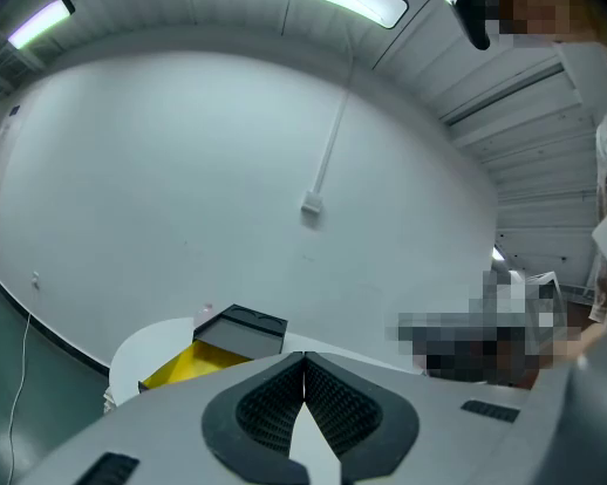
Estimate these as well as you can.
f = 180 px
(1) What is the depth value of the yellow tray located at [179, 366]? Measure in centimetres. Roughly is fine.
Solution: approximately 26 cm
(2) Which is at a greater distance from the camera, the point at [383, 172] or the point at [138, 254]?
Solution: the point at [383, 172]
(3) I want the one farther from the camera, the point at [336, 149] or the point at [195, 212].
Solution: the point at [336, 149]
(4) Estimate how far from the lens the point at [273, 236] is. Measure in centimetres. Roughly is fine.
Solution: approximately 85 cm
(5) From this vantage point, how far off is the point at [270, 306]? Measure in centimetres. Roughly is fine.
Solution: approximately 83 cm
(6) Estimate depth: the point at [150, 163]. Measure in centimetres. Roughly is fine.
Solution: approximately 73 cm
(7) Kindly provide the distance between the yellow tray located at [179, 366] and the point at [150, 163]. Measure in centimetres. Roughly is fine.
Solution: approximately 98 cm
